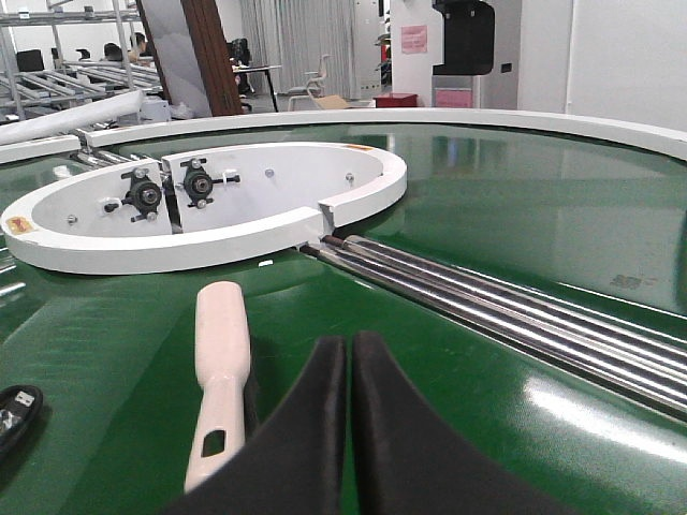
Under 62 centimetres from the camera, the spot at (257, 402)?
yes

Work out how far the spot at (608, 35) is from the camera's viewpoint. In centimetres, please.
299 centimetres

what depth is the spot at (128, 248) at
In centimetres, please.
62 centimetres

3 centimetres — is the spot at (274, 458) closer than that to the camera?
no

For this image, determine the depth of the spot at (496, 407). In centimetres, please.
37 centimetres

